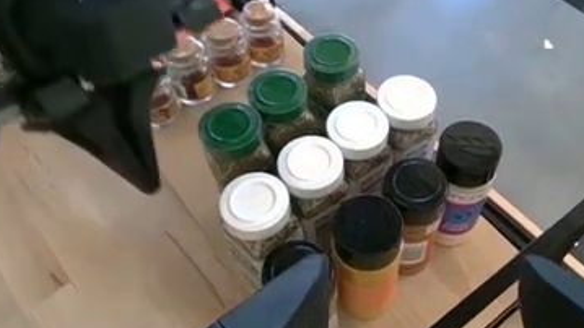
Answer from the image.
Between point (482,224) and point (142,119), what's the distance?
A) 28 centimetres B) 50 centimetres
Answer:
A) 28 centimetres
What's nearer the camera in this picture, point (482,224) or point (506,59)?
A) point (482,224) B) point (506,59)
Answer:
A) point (482,224)
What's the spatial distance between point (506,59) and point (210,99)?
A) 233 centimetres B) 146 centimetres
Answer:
B) 146 centimetres
